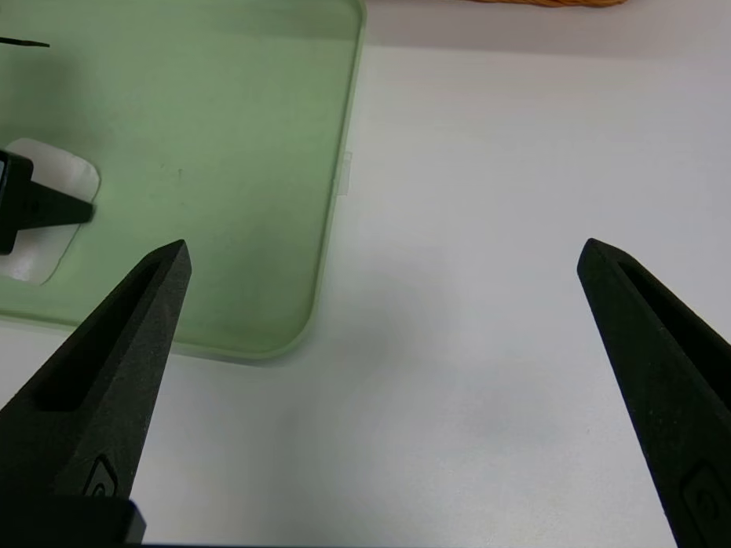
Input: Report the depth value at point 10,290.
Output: Roughly 31.4 cm.
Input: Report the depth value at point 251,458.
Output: Roughly 28.1 cm.
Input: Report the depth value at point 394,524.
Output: Roughly 26.9 cm.
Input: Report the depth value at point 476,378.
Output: Roughly 28.9 cm.
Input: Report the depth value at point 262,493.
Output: Roughly 27.6 cm.
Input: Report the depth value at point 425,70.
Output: Roughly 35.0 cm.
